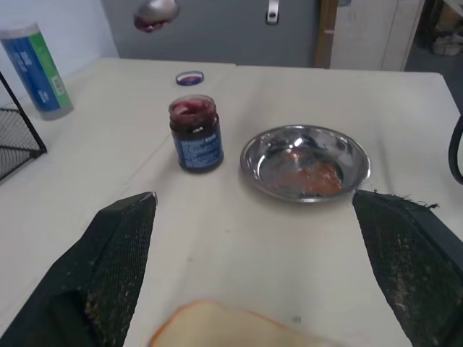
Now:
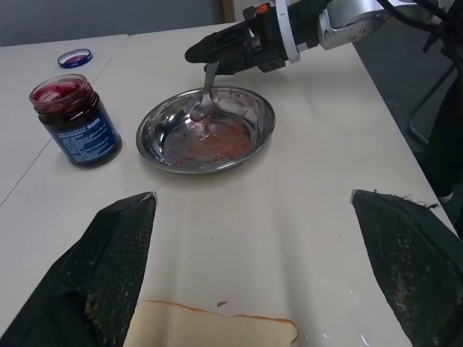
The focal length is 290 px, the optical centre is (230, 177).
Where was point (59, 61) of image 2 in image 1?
[177, 78]
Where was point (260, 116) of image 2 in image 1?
[356, 162]
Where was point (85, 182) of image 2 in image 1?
[189, 185]
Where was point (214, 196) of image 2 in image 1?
[302, 224]
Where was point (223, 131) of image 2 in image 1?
[315, 168]
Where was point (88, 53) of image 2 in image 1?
[201, 75]
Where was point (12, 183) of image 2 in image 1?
[131, 172]
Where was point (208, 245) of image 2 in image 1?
[292, 267]
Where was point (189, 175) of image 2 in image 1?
[280, 200]
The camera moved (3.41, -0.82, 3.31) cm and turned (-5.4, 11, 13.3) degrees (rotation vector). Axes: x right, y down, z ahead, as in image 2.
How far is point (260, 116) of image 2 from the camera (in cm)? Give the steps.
In image 1: (356, 162)
Lens distortion: small
With the camera's turn undone = (356, 162) rotated by (5.4, -11, -13.3) degrees = (286, 115)
Shift in x = 286 − 260 = 26 px
Pixels from centre = 286 − 230 = 56 px
Depth = (focal length × move right − pixels from centre × move ahead) / shift = (290 × 3.41 − 56 × 3.31) / 26 = (988.9 − 185.36) / 26 = 803.54 / 26 = 30.9 cm
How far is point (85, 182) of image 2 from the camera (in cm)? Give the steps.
In image 1: (189, 185)
Lens distortion: small
With the camera's turn undone = (189, 185) rotated by (5.4, -11, -13.3) degrees = (130, 174)
Shift in x = 130 − 85 = 45 px
Pixels from centre = 130 − 230 = -100 px
Depth = (focal length × move right − pixels from centre × move ahead) / shift = (290 × 3.41 − (-100) × 3.31) / 45 = (988.9 − (-331)) / 45 = 1319.9 / 45 = 29.3 cm
